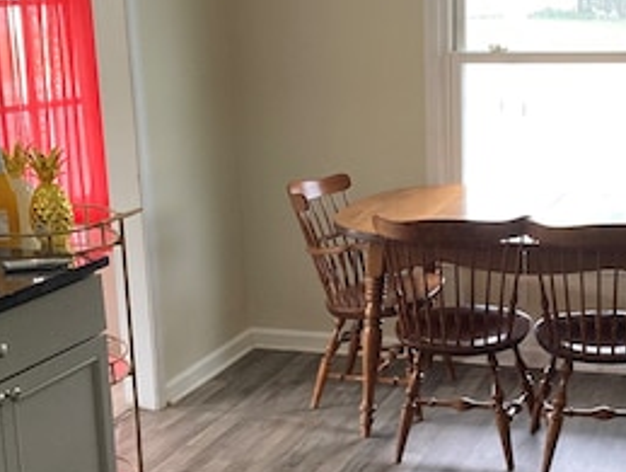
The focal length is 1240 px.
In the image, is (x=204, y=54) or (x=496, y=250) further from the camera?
(x=204, y=54)

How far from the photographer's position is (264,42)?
535 cm

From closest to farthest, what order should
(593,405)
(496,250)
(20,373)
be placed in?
(20,373)
(496,250)
(593,405)

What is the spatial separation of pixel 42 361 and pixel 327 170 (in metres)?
2.57

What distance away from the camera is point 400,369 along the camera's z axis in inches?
202

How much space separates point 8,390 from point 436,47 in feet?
9.13

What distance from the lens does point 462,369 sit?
5097 mm

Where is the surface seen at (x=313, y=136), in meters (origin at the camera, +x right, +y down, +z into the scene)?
(0.00, -0.42, 5.32)

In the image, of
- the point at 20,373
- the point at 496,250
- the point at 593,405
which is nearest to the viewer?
the point at 20,373

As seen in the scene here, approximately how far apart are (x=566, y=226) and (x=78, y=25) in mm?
2174

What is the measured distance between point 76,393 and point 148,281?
5.47ft

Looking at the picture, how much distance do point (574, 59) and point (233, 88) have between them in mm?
1457

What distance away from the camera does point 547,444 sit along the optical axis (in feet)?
12.9

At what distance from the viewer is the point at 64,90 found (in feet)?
16.0

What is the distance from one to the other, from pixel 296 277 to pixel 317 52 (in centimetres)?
97

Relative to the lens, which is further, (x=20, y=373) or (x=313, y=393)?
(x=313, y=393)

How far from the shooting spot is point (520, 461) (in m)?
4.07

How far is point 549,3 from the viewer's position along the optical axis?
492cm

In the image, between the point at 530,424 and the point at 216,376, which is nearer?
the point at 530,424

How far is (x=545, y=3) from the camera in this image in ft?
16.2

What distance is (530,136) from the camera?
5032 millimetres

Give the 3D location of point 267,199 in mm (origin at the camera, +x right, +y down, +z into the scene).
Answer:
(-196, -154, 5451)

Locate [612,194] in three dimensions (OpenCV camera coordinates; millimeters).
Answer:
(1127, -156, 4618)
